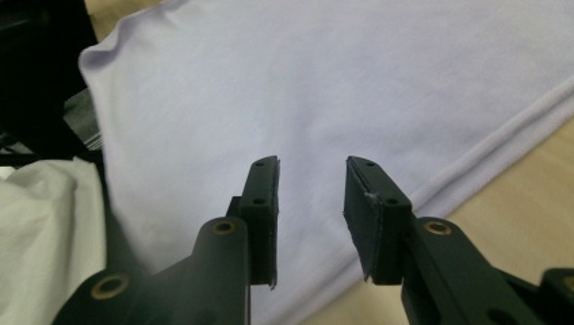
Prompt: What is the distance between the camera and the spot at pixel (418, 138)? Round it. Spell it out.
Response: seven inches

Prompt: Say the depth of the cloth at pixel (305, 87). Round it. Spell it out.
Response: nine inches

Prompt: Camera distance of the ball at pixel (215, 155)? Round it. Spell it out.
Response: not visible

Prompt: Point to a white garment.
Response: (48, 224)

